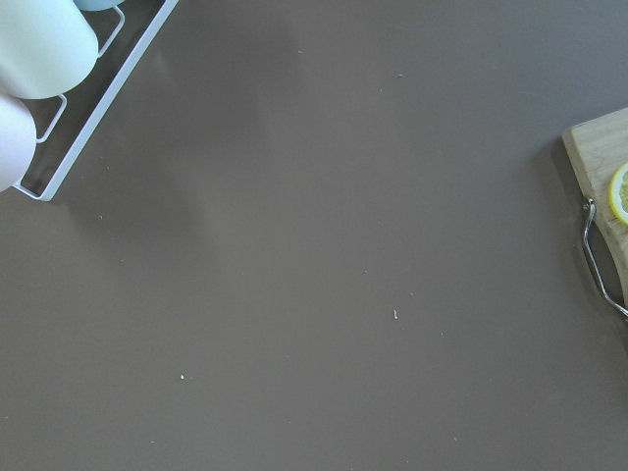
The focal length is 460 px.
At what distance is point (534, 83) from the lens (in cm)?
39.9

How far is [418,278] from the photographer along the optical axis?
388 mm

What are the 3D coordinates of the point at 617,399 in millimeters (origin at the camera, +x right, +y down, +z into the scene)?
(257, 137, 384)

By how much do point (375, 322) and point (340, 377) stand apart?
0.177 ft

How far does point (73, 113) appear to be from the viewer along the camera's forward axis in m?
0.39

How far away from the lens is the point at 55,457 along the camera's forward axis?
376mm

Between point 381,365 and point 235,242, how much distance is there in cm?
16.1

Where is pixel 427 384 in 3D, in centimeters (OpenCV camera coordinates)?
(9.5, 12.2, 38.3)

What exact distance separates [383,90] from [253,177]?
13.5cm

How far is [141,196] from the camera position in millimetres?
389

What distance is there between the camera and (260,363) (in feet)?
1.25

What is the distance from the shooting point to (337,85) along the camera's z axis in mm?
396

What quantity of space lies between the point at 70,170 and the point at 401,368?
1.076ft

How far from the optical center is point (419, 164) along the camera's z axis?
1.290 feet

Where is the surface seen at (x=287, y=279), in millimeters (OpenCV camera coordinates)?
(-23, 35, 386)

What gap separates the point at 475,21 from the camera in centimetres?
40.1

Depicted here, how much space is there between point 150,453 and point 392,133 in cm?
33.7

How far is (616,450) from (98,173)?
498 mm
